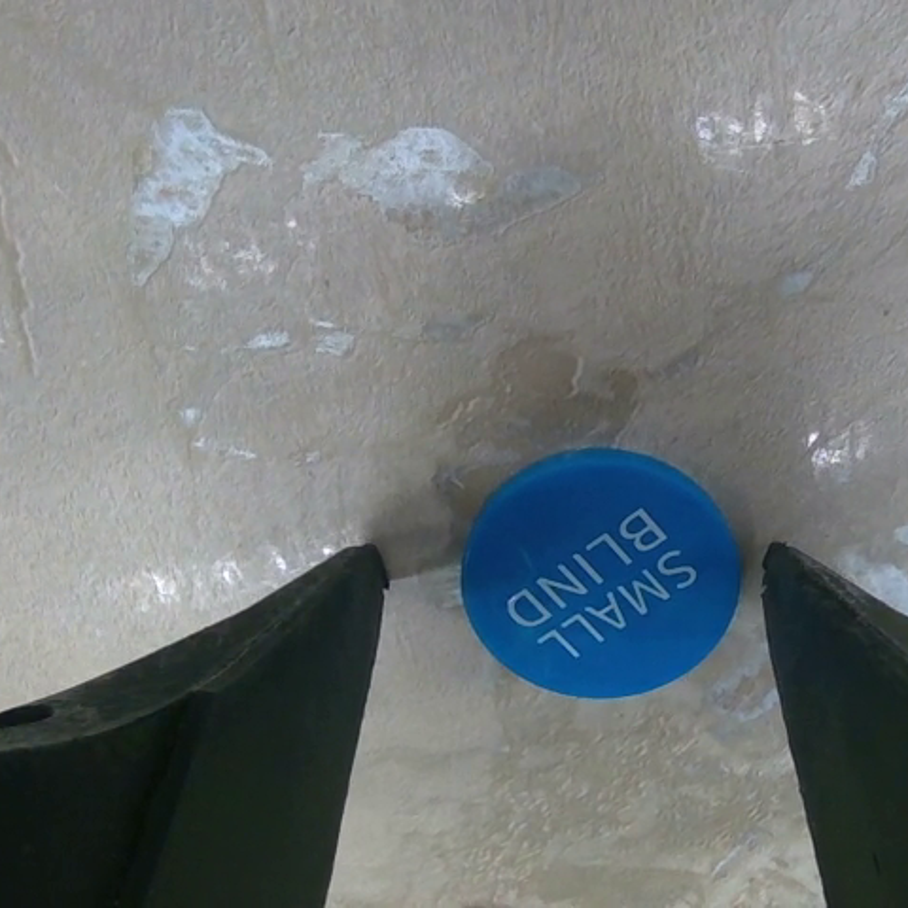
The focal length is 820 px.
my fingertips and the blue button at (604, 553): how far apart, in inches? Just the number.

0.5

